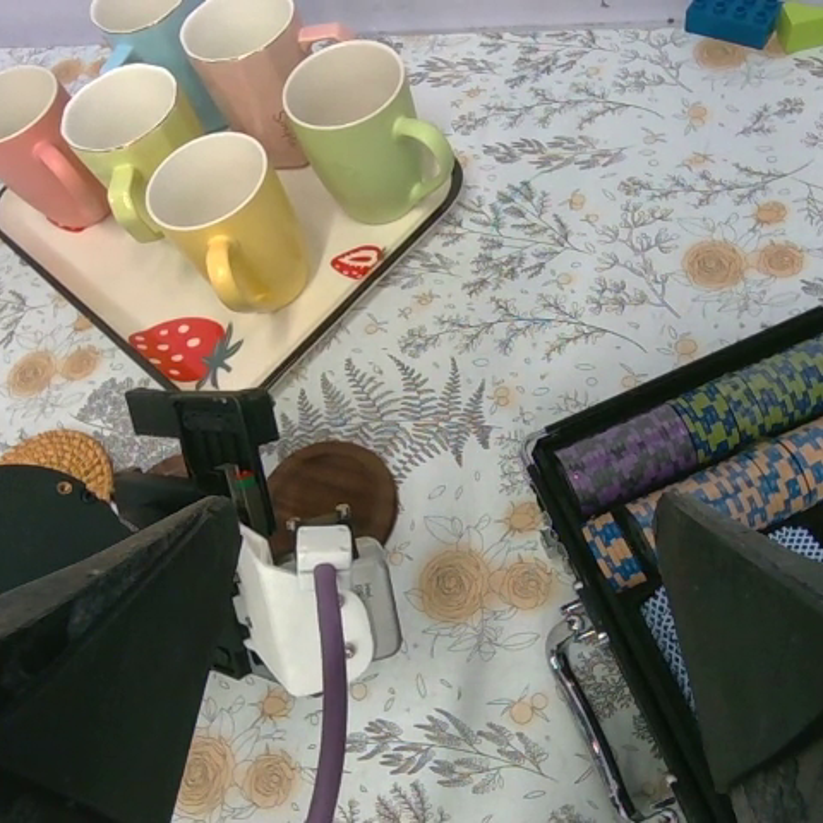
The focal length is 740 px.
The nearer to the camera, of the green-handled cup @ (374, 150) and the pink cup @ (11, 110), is the green-handled cup.
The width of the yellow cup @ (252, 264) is 7 cm.
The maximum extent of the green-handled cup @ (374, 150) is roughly 12 cm.
